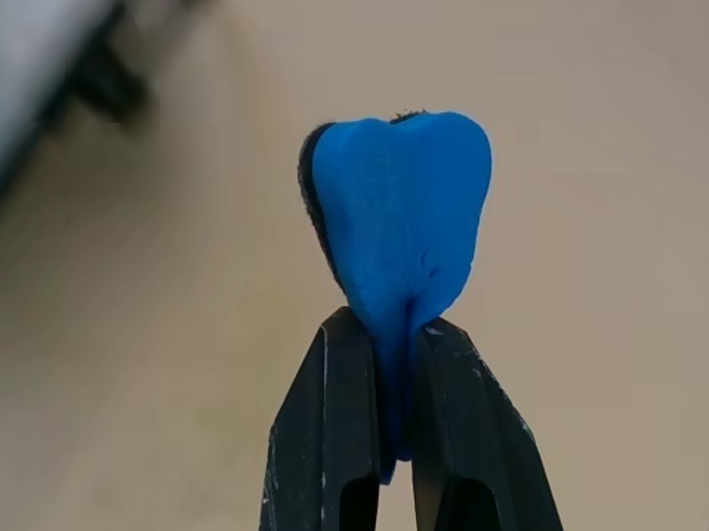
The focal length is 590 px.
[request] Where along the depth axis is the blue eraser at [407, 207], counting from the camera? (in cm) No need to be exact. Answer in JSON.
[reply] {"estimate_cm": 11}
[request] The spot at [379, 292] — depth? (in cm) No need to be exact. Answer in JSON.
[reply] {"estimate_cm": 11}
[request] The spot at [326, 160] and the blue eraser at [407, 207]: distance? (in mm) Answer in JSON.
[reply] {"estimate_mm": 18}
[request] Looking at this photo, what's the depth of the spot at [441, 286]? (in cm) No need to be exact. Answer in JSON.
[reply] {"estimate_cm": 12}
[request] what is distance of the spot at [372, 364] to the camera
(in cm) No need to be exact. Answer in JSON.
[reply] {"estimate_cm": 10}
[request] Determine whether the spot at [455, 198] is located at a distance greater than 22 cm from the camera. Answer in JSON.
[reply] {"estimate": false}
